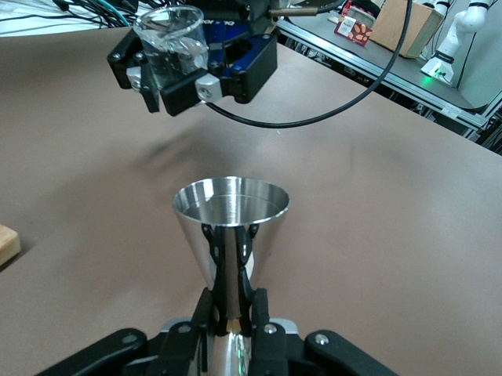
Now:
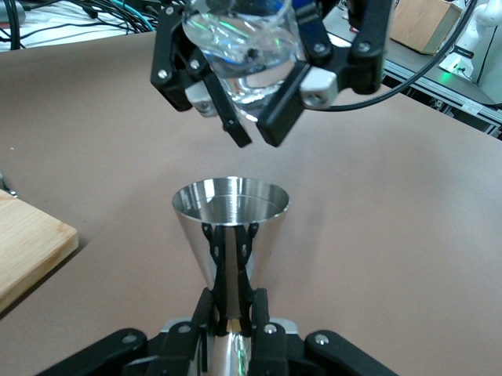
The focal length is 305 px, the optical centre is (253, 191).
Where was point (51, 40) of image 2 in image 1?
[13, 31]
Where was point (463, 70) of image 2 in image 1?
[444, 75]
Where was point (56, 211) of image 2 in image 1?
out of view
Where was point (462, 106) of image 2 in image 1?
[442, 109]
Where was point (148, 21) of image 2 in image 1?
[124, 16]
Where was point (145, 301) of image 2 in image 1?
[92, 309]
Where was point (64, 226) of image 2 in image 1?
[3, 229]
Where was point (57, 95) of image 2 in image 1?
[14, 88]
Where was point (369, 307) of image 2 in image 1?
[334, 312]
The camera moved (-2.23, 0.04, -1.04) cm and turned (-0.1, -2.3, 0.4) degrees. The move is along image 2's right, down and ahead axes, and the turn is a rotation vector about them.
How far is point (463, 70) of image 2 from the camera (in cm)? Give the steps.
Match in image 1: (444, 75)
Lens distortion: small
Without the rotation = (444, 75) rotated by (0.1, 2.3, -0.4) degrees = (461, 70)
Parallax in x = 461 - 463 = -2 px, too small to triangulate
Depth by eye: about 201.2 cm
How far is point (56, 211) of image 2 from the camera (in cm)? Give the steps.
Match in image 1: out of view, so can't triangulate
Depth by eye: about 24.9 cm
